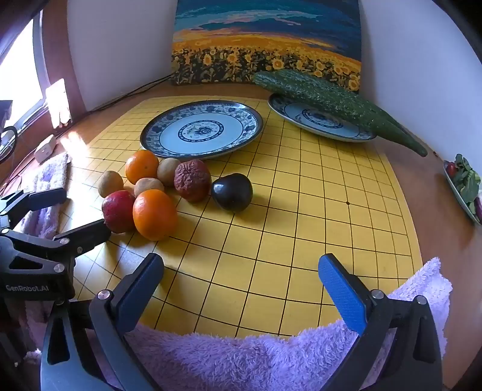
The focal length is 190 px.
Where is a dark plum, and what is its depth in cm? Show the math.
Location: (232, 192)
Opposite edges: (216, 202), (251, 183)
Span in pixels = sqrt((251 - 216)**2 + (202 - 183)**2) = 40 px
Physical span ~ 2.8 cm
Depth = focal length * physical span / span in pixels = 190 * 2.8 / 40 = 13.3 cm
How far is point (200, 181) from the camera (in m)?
0.130
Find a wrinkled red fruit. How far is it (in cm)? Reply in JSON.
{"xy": [192, 180], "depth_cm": 12.8}
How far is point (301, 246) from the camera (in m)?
0.122
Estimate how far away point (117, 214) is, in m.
0.108
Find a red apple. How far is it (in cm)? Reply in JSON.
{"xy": [118, 211], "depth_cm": 10.8}
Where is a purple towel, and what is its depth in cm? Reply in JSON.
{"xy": [255, 358], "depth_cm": 7.0}
